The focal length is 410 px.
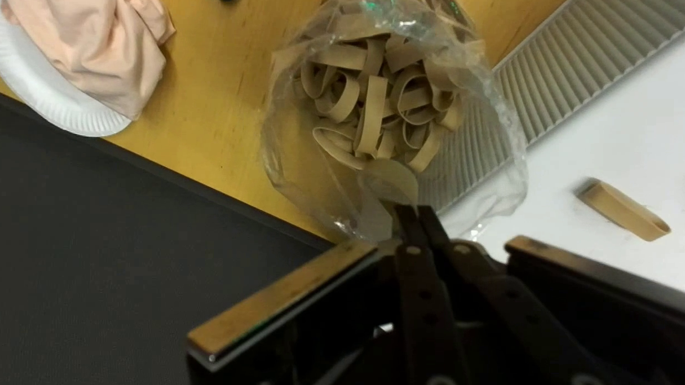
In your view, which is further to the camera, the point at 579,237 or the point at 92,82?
the point at 92,82

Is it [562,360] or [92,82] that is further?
[92,82]

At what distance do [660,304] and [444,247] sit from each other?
0.055m

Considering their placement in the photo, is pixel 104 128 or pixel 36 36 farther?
pixel 104 128

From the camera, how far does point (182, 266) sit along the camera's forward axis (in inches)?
22.18

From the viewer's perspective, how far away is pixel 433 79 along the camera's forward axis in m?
0.265

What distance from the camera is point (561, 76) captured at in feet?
0.899

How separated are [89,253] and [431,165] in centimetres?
45.2

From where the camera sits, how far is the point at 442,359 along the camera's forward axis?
2.89 inches

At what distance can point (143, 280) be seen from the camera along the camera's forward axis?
53.1 centimetres

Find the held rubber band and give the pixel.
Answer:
[396,174]

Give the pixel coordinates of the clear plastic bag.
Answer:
(510, 131)

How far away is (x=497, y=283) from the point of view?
10.1 centimetres

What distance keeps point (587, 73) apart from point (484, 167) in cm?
9.3

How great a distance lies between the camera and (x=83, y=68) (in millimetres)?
409

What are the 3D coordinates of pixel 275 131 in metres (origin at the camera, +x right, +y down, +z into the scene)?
(-0.033, -0.030, 0.200)

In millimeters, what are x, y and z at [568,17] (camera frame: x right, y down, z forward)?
(181, -141, 324)

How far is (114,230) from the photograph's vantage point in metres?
0.547

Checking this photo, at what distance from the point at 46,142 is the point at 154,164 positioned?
15.6 centimetres
